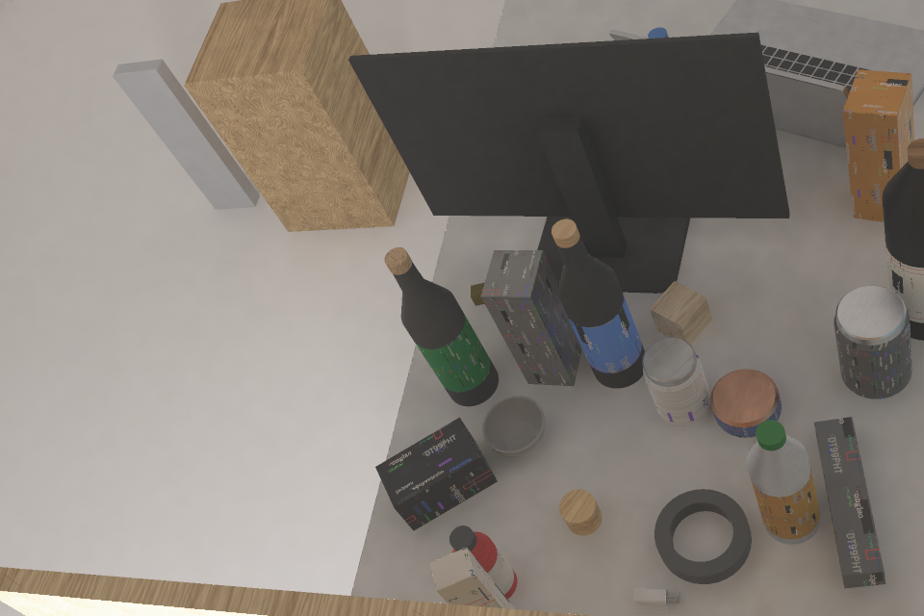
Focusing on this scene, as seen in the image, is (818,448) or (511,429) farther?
(511,429)

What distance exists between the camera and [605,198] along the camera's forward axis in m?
1.584

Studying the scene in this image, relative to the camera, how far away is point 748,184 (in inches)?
59.19

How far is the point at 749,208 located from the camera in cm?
154.3

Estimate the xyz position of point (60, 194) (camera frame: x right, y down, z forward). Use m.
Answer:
(-1.286, -0.362, 3.697)

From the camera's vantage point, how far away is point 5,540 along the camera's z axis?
9.632 ft

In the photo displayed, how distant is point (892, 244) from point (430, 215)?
186.7cm

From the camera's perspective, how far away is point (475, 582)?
4.166 feet

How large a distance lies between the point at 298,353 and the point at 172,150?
0.710 metres

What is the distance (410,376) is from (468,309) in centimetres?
13.5

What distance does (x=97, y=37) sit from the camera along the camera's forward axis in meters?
4.166

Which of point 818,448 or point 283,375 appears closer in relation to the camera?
point 818,448

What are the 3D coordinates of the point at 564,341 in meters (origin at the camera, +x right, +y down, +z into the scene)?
(0.137, 0.044, 1.543)

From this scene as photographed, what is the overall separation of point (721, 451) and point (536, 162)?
461 mm

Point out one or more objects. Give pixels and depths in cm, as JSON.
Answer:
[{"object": "monitor", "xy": [590, 140], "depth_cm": 151.5}]

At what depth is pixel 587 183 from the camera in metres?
1.549

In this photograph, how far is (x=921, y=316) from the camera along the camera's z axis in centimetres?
141.2

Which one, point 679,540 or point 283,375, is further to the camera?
point 283,375
